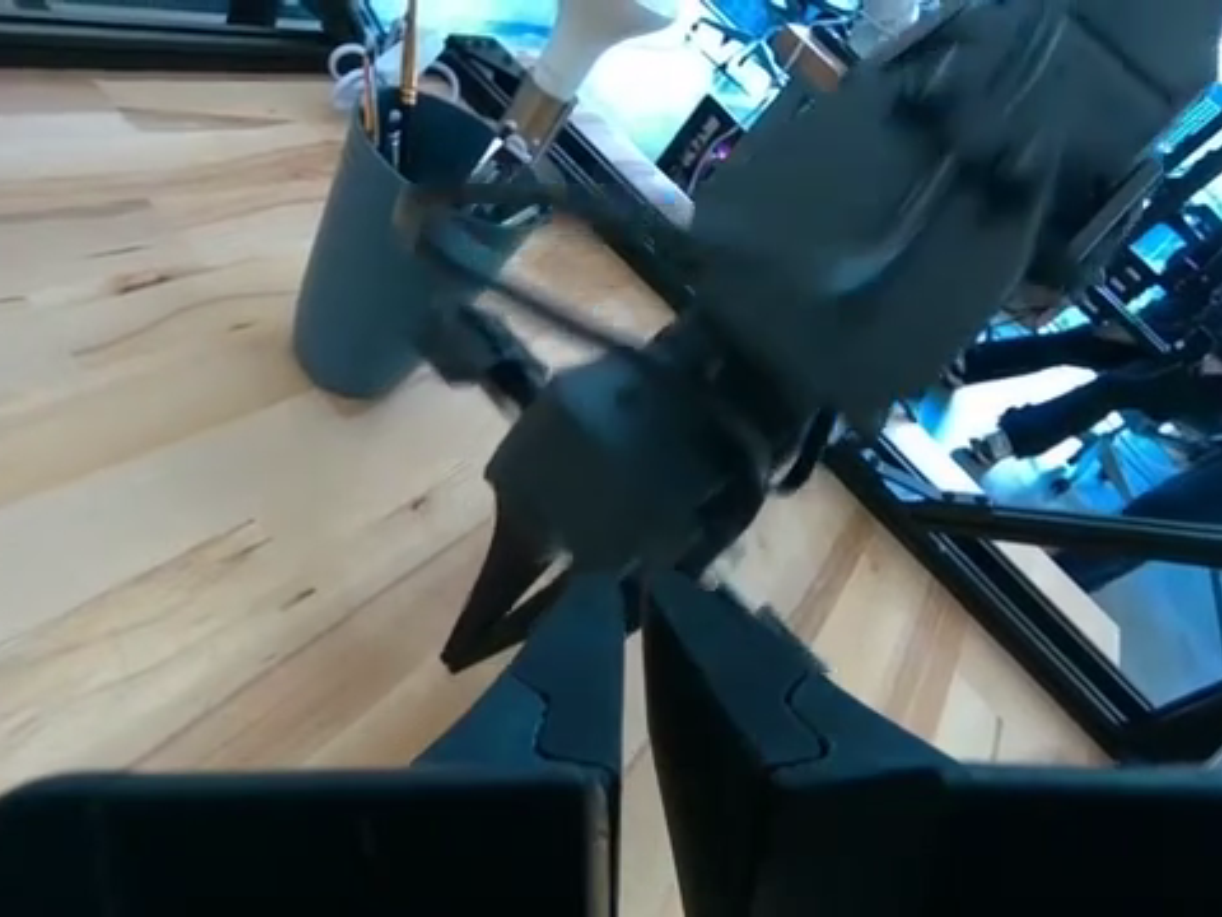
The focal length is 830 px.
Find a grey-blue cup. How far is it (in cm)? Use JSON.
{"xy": [367, 294], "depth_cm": 34.3}
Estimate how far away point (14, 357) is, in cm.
31.3
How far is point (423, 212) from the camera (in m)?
0.31
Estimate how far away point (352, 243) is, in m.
0.33
